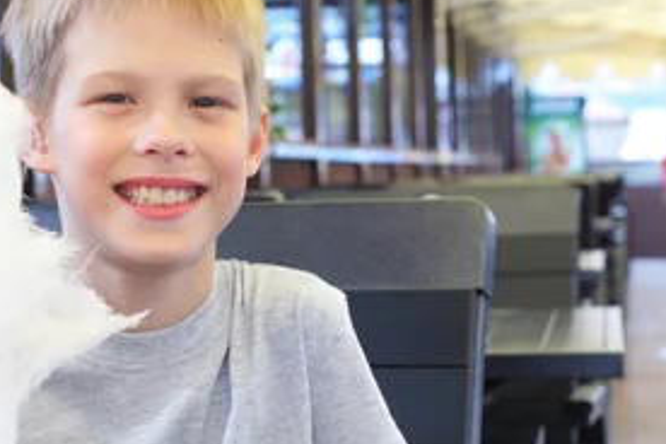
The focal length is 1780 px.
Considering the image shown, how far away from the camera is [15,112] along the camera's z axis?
3.60 feet

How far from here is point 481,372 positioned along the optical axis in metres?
2.25

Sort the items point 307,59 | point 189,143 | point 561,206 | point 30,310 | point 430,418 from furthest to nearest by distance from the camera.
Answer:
point 307,59, point 561,206, point 430,418, point 189,143, point 30,310

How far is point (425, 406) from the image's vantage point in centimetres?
222

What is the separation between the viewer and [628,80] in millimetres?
24048

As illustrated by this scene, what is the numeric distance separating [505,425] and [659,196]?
62.9 ft

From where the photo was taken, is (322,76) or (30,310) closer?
(30,310)

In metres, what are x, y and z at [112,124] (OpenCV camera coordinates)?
(-0.18, -0.08, 1.48)

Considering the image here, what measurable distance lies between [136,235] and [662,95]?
23536 mm

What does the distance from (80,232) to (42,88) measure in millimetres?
136

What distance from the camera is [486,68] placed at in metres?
22.2

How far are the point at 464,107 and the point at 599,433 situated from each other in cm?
1602

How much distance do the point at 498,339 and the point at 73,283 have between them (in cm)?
190

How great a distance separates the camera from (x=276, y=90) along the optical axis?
317 inches

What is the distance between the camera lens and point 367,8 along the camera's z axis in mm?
11368

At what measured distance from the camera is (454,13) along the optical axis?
17.4m

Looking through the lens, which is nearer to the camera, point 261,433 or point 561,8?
point 261,433

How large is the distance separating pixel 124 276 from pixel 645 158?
22.9 meters

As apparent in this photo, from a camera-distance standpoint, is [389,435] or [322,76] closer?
[389,435]

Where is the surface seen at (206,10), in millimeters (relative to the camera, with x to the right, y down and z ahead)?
(-107, -177, 1500)

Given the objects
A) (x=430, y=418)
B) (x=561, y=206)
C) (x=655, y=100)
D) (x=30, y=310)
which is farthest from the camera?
(x=655, y=100)

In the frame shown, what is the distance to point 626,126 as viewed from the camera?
79.9 feet

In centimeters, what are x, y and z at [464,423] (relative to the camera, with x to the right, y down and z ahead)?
(16, 25, 220)
